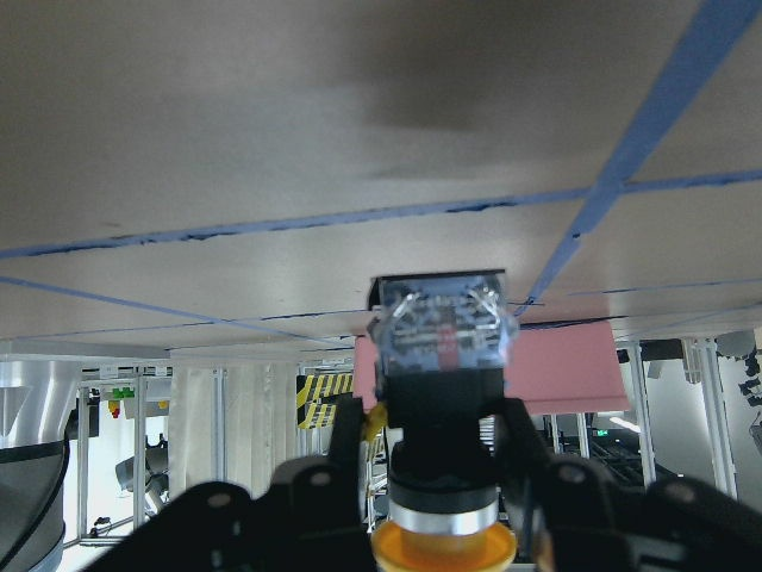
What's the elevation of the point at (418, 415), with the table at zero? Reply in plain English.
Its height is 61 millimeters.
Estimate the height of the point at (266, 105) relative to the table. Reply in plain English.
Its height is 0 millimeters.
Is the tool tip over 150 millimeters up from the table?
nope
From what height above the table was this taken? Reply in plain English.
It's 52 millimeters up.
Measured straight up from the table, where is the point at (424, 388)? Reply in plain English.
Its height is 55 millimeters.
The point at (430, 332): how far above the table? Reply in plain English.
It's 40 millimeters up.
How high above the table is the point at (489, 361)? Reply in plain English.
It's 49 millimeters up.
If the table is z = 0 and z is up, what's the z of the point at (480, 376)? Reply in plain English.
It's 52 millimeters up.
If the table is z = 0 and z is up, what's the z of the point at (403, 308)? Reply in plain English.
Its height is 34 millimeters.
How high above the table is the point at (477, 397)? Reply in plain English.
Its height is 58 millimeters.
